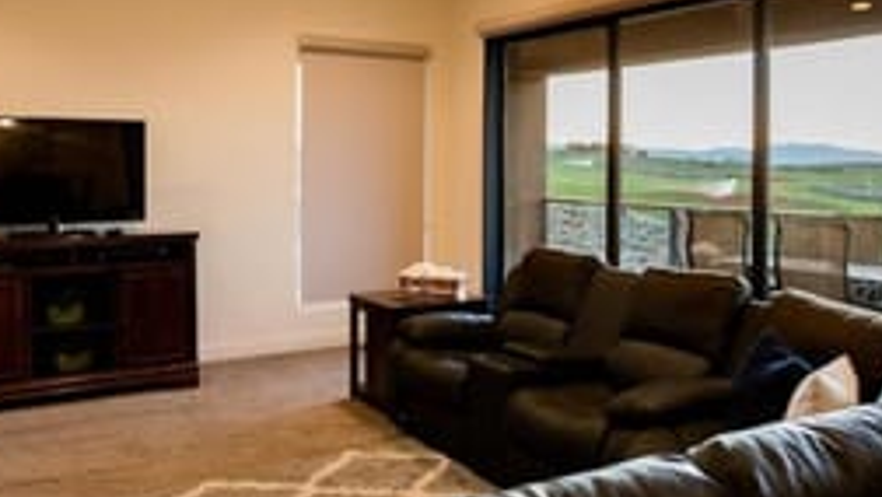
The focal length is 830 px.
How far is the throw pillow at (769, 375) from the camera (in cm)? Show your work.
Edges: (792, 346), (738, 425)
True size ≈ 30.5 cm
Size in pixels = √((792 − 738)² + (425 − 346)²) = 96 px
Distance from the camera = focal length × true size / size in pixels = 830 × 30.5 / 96 = 263.7 cm
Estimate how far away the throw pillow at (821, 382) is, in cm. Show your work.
Edges: (782, 416), (860, 397)
True size ≈ 22.5 cm
Size in pixels = √((860 − 782)² + (416 − 397)²) = 80 px
Distance from the camera = focal length × true size / size in pixels = 830 × 22.5 / 80 = 233.4 cm
